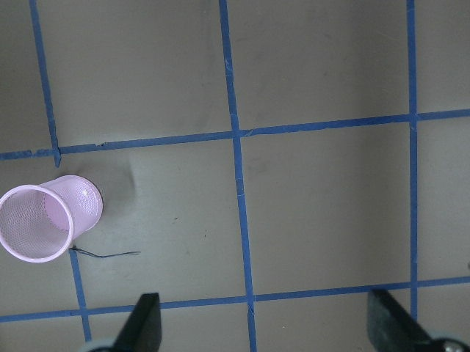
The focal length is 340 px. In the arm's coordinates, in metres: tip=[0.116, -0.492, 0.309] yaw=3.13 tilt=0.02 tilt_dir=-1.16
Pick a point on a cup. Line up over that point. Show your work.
Cup: pixel (44, 220)
Spot straight below the gripper: (247, 196)
Gap right in the picture: about -0.275 m
Gap up in the picture: about -0.022 m
Picture right, in the arm's axes = (cos(yaw), sin(yaw)) = (cos(3.13), sin(3.13)) = (-1.000, 0.012)
Picture up, in the arm's axes = (-sin(yaw), cos(yaw)) = (-0.012, -1.000)
Move = gap right * picture right + gap up * picture up = -0.275 * (-1.000, 0.012) + (-0.022) * (-0.012, -1.000) = (0.275, 0.019) m
Target = tip + move = (0.116, -0.492) + (0.275, 0.019) = (0.391, -0.473) m
Length of the move = sqrt(0.275^2 + 0.019^2) = 0.276 m
Lined up to begin with (within 0.02 m)? 0.276 >= 0.02, so no
